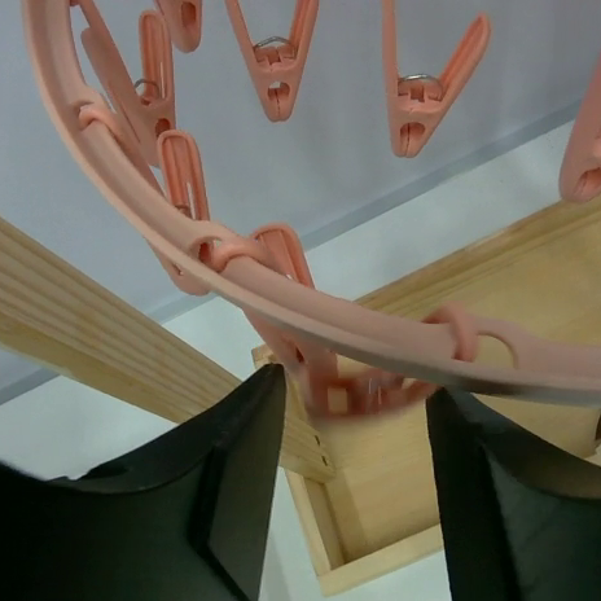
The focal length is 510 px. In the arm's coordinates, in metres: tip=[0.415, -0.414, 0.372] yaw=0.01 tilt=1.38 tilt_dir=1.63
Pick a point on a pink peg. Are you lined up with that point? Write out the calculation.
Pink peg: pixel (338, 386)
Where the gripper would land if lowered straight down: (350, 376)
Gap right in the image ~ 0.001 m
Gap up in the image ~ -0.008 m
Image right, in the arm's axes = (cos(yaw), sin(yaw)) = (cos(0.01), sin(0.01)) = (1.000, 0.010)
Image up, in the arm's axes = (-sin(yaw), cos(yaw)) = (-0.010, 1.000)
Move = gap right * image right + gap up * image up = 0.001 * (1.000, 0.010) + (-0.008) * (-0.010, 1.000) = (0.001, -0.008) m
Goal = tip + move = (0.415, -0.414) + (0.001, -0.008) = (0.416, -0.422) m
Length of the move = sqrt(0.001**2 + (-0.008)**2) = 0.008 m
Lined up (within 0.02 m)? 0.008 < 0.02, so yes
